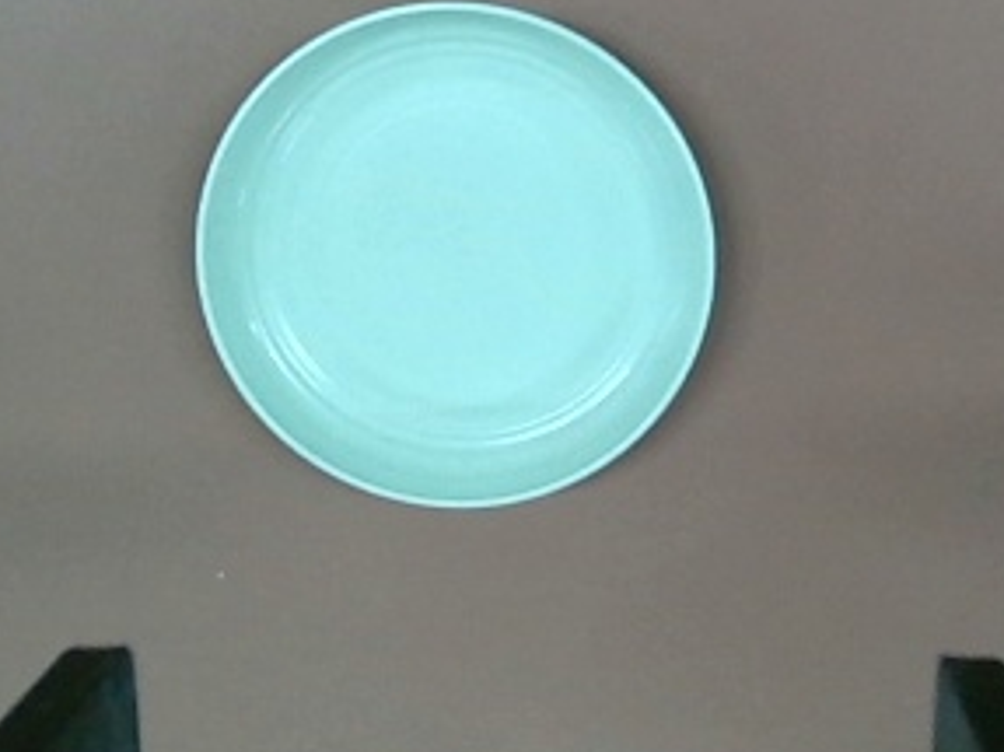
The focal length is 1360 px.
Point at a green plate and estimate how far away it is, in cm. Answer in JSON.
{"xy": [456, 253], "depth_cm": 53.5}
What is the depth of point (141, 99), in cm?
53.4
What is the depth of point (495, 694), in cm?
57.4
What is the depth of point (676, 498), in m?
0.56
